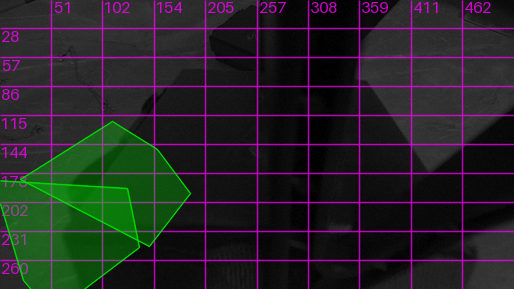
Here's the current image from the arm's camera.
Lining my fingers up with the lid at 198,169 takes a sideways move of 1.9 cm to the left.
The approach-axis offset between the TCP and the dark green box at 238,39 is 28.6 cm.
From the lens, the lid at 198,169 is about 7.4 cm away.
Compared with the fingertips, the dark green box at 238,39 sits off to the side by 4.2 cm to the left.
